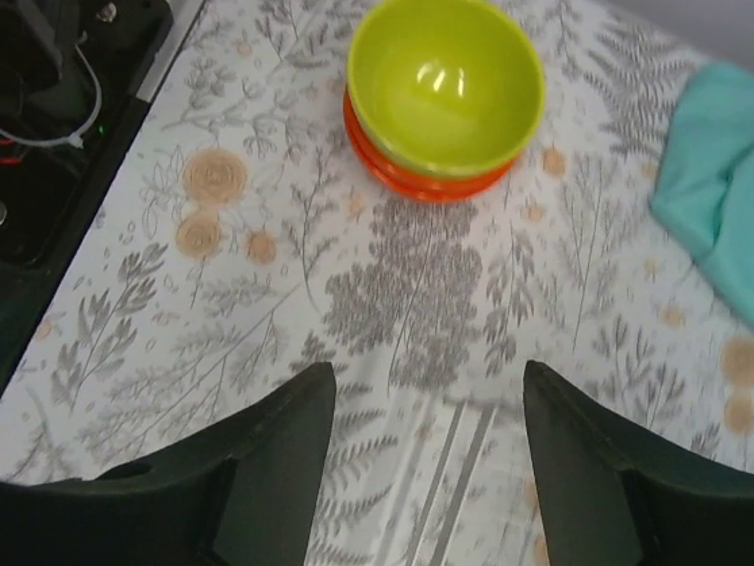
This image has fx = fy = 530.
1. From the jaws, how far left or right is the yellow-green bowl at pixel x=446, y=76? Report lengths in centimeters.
0.9 cm to the right
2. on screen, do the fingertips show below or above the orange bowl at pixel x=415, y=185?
Below
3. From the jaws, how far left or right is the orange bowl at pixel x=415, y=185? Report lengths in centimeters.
0.9 cm to the left
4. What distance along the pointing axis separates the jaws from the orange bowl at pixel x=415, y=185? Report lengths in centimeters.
16.5 cm
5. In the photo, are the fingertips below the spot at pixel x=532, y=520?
No
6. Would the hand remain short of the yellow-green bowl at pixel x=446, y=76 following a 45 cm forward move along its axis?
No
